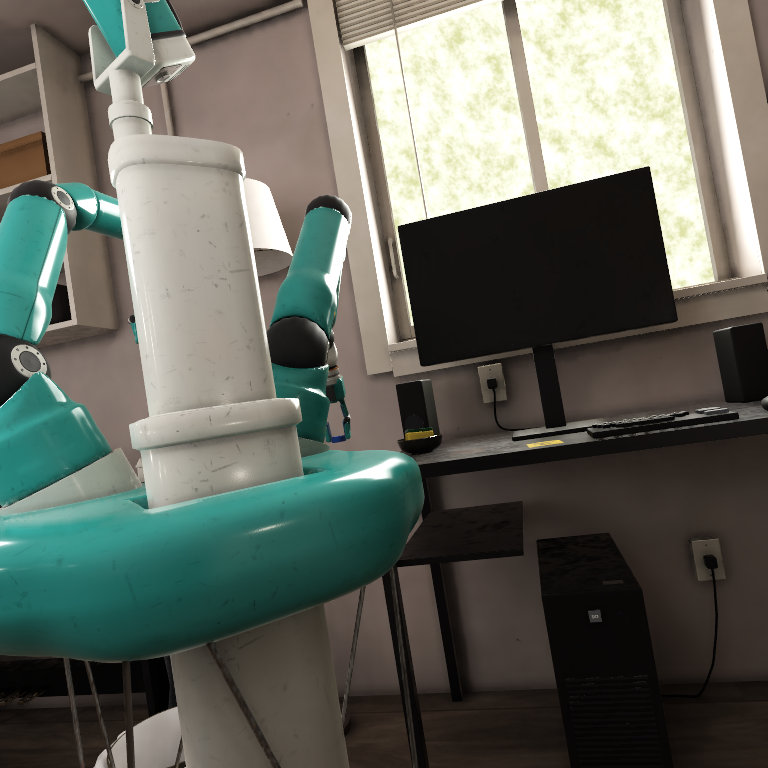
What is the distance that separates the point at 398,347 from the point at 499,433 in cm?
40.7

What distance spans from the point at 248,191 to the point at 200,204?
3.688 feet

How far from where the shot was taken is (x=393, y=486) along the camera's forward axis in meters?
0.58

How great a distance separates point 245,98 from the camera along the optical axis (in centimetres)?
193.0

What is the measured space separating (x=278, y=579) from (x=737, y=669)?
5.422ft

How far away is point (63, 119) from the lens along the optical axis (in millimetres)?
1950

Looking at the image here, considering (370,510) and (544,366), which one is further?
(544,366)

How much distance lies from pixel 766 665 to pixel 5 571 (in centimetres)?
185.9

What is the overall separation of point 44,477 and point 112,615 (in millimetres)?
294

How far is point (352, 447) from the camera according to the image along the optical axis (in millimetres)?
1840

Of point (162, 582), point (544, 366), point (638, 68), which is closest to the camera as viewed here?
point (162, 582)

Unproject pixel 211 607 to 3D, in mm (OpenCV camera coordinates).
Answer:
(-140, 182, 460)

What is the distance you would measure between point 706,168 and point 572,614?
1451mm

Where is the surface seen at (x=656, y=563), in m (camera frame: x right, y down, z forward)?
(0.783, 0.516, 1.624)

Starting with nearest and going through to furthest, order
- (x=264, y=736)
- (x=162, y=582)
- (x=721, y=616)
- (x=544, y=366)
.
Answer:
(x=162, y=582) < (x=264, y=736) < (x=544, y=366) < (x=721, y=616)

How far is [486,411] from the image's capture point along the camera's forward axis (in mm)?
1738

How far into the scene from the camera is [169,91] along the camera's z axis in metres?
2.00

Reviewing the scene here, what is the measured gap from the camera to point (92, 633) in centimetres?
43.8

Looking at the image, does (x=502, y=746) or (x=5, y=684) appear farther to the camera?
(x=5, y=684)

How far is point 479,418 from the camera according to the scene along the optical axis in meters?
1.74

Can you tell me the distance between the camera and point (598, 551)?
1.41 meters

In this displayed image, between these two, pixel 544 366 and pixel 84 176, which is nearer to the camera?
pixel 544 366

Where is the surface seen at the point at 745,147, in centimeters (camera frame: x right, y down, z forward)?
(99.5, -65.1, 155.6)
